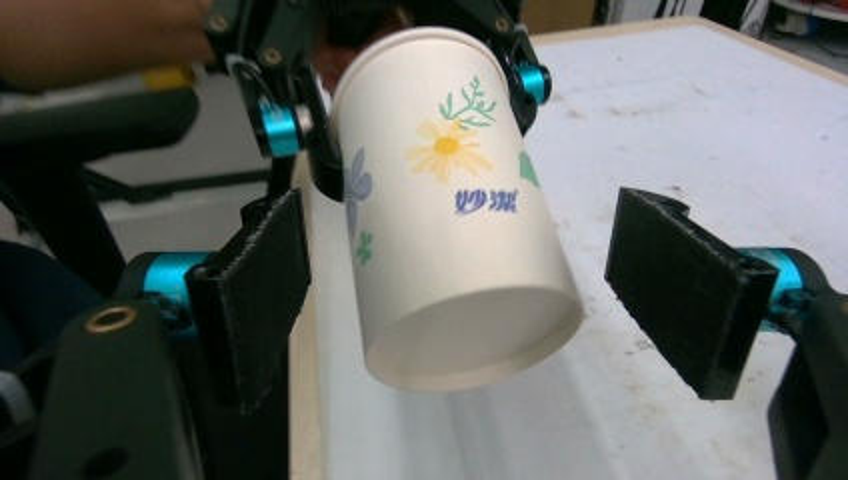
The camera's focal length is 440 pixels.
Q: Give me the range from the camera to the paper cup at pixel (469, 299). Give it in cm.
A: Around 8.6 cm
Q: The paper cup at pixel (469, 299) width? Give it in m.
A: Around 0.048 m
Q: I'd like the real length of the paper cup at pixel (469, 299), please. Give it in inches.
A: Around 3.8 in
